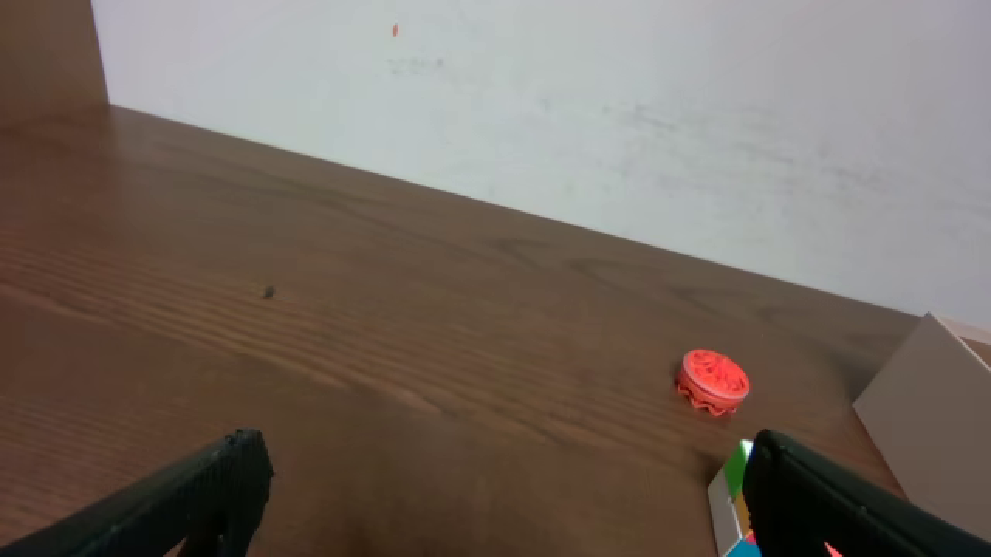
How wide is the orange round toy from the gripper's point of view?
[1] 2 centimeters
[2] 3 centimeters
[3] 8 centimeters
[4] 5 centimeters
4
If you measured from the camera, would the container or the multicoloured cube be closer?
[1] the multicoloured cube
[2] the container
1
How far does the orange round toy lie from the point of view of this shot?
[1] 26 centimeters
[2] 54 centimeters
[3] 38 centimeters
[4] 76 centimeters
3
